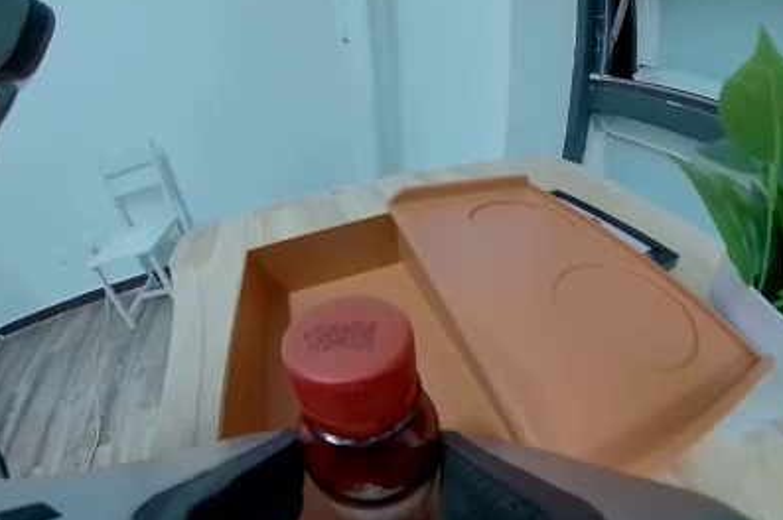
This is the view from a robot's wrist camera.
Ignore everything else; how wide is the lid at pixel column 348, row 353? -> From the image, the width of the lid at pixel column 348, row 353 is estimated at 3.3 cm.
how far between the lid at pixel column 348, row 353 and the small bottle at pixel column 369, row 432 -> A string stretched from the lid at pixel column 348, row 353 to the small bottle at pixel column 369, row 432 would measure 2.6 cm.
The small bottle at pixel column 369, row 432 — depth? -> The small bottle at pixel column 369, row 432 lies at roughly 8.2 cm from the camera.
